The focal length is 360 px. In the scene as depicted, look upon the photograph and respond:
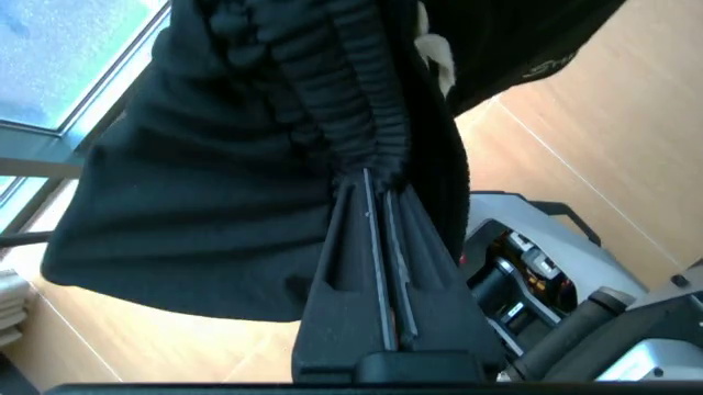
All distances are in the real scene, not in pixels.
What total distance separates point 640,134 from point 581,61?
299mm

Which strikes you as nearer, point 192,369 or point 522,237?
point 522,237

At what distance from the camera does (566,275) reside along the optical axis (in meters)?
0.939

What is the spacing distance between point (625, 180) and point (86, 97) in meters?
1.867

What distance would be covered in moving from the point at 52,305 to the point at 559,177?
6.271 feet

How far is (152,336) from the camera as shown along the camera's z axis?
4.341 ft

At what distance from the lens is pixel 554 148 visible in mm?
1171

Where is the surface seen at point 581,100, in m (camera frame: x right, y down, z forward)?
(0.757, -0.326, 1.160)

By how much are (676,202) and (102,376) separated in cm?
206.5

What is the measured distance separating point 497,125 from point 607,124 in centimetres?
34.7

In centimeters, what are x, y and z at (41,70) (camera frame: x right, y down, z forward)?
(-94.4, -39.6, 108.1)

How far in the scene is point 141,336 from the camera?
52.27 inches

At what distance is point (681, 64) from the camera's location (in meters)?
1.125

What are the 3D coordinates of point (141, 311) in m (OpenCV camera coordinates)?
(-0.777, 0.415, 1.323)

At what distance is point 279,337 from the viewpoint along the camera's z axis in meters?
1.275

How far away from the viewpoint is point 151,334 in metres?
1.324

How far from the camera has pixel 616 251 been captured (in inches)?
44.55

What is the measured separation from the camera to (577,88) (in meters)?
1.162

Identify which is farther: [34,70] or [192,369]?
[192,369]

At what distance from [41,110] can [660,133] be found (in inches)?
79.55

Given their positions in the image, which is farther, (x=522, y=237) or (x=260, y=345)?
(x=260, y=345)
